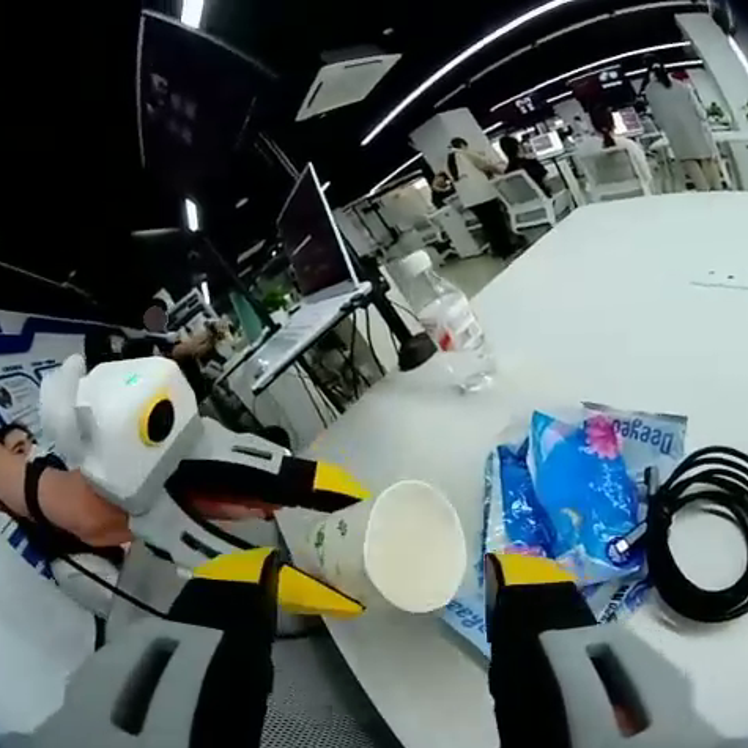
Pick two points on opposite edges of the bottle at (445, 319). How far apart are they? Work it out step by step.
Physical size: about 5.7 cm
Edges: (426, 331), (470, 306)
Size in the image = sqrt((470 - 426)^2 + (331 - 306)^2) = 51 px
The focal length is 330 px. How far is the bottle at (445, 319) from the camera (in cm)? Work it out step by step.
Depth = focal length * physical size / size in the image = 330 * 5.7 / 51 = 36.9 cm
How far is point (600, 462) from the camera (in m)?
0.200
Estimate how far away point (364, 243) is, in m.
4.921
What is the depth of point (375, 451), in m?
0.422
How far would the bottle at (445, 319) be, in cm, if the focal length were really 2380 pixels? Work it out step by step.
Depth = focal length * physical size / size in the image = 2380 * 5.7 / 51 = 266.0 cm
